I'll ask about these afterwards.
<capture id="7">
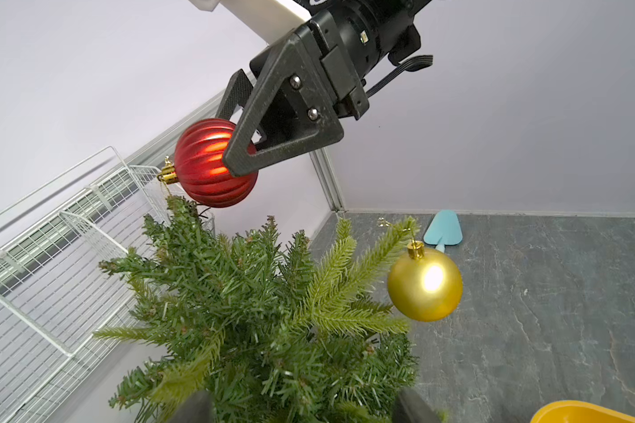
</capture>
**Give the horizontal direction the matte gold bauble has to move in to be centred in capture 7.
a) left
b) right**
a) left

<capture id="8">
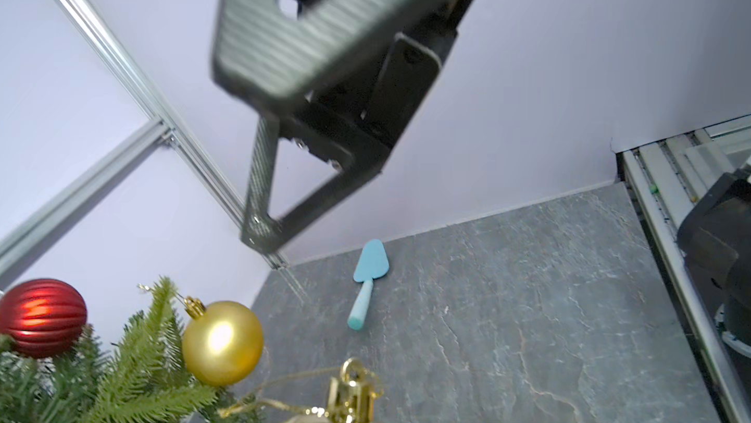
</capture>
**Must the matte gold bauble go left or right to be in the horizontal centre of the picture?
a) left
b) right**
b) right

